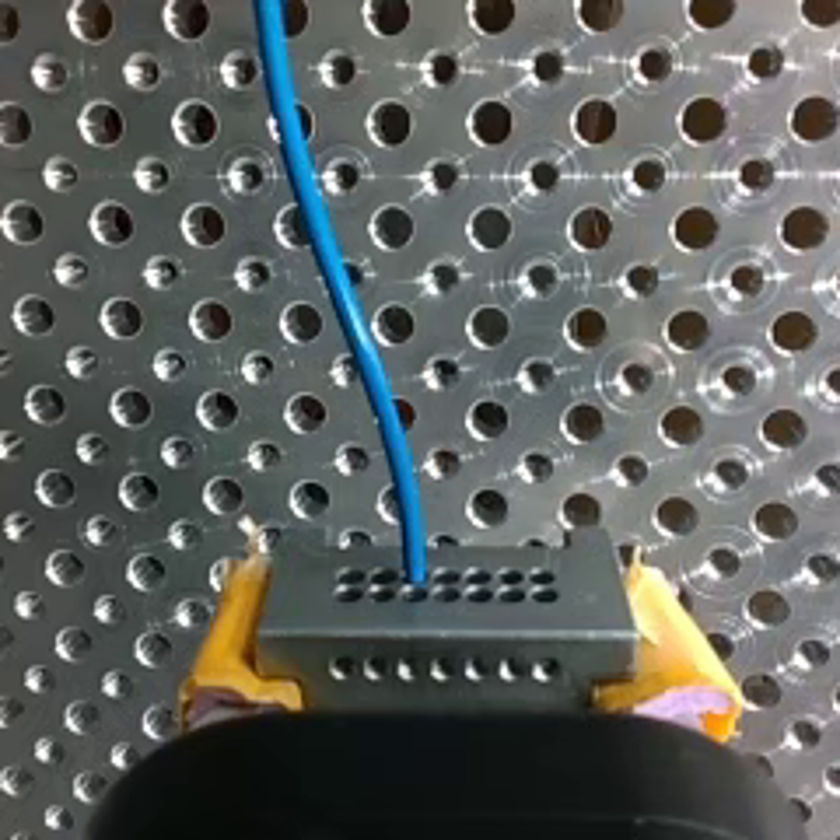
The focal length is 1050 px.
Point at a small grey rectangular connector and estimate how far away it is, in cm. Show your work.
Location: (502, 638)
Edge pixels: (264, 621), (631, 621)
Size in pixels = 631 - 264 = 367 px
True size: about 4.0 cm
Depth = focal length * true size / size in pixels = 1050 * 4.0 / 367 = 11.4 cm
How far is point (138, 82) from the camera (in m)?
0.21
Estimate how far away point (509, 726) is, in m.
0.08
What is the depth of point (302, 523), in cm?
23.8
